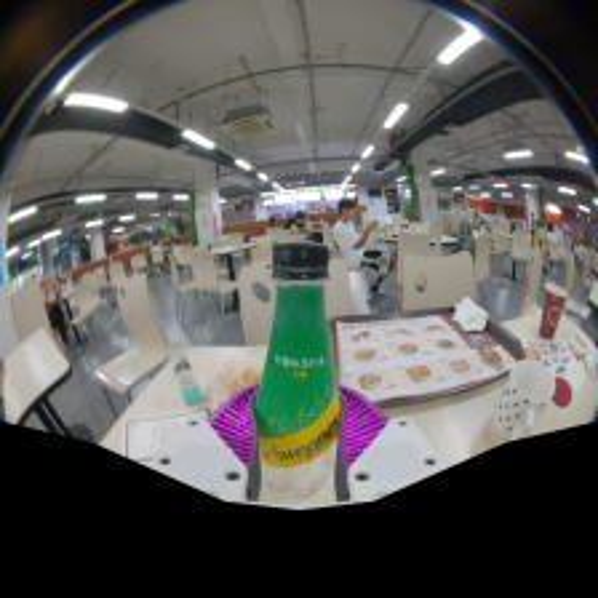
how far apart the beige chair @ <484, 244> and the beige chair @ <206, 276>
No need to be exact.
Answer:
254 centimeters
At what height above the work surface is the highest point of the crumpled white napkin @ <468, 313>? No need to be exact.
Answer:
4 centimeters
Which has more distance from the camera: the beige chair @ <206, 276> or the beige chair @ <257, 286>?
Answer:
The beige chair @ <206, 276>
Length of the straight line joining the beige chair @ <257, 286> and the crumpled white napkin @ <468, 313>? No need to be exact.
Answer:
60 centimeters
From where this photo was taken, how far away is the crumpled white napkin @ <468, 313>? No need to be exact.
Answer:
45 centimeters
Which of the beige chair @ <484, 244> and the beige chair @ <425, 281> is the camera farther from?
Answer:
The beige chair @ <484, 244>
